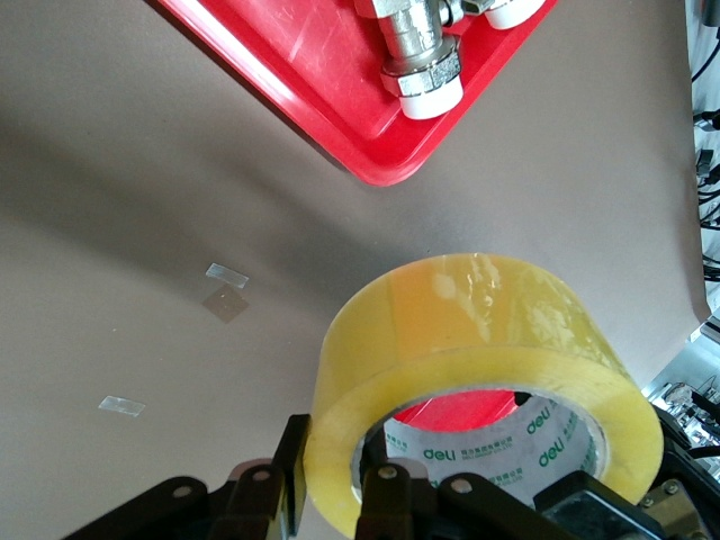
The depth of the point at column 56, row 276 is 26.6 cm.
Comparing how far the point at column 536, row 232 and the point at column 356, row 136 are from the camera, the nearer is the point at column 356, row 136.
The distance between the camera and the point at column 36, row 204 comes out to 24.0 cm.
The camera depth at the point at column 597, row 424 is 12.0 cm.
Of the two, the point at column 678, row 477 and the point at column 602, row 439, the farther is the point at column 678, row 477.
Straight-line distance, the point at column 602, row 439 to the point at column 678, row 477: 20.7 cm.
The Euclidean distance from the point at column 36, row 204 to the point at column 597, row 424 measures 28.6 cm.
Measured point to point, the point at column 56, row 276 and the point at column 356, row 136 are 21.1 cm apart.
